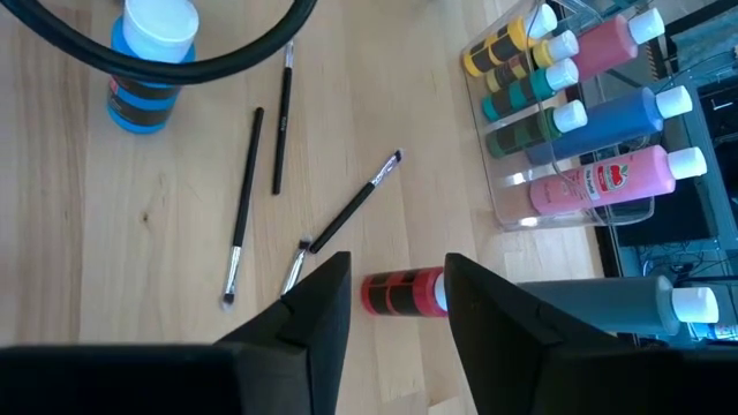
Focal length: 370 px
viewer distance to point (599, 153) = 52 cm
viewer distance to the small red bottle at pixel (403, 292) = 26 cm
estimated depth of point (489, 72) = 43 cm
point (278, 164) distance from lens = 28 cm
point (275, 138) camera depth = 28 cm
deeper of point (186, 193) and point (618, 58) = Point (618, 58)
